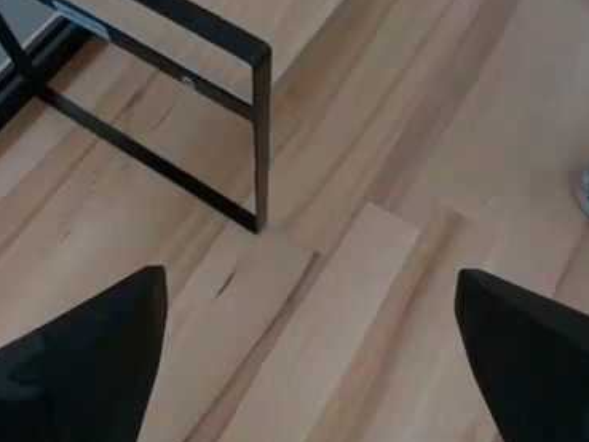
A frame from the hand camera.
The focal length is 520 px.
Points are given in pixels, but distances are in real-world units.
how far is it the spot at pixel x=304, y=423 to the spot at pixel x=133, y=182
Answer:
Approximately 19 cm.
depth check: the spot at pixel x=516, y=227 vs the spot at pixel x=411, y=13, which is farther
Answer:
The spot at pixel x=411, y=13.
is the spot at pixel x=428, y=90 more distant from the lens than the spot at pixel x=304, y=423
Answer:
Yes.
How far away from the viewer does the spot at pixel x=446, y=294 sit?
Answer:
Approximately 34 cm.
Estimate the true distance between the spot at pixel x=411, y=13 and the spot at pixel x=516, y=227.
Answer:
Approximately 20 cm.
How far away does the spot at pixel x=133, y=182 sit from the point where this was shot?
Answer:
Approximately 36 cm.
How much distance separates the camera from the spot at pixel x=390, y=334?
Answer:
Approximately 33 cm.
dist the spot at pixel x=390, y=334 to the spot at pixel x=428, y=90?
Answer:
Approximately 19 cm.
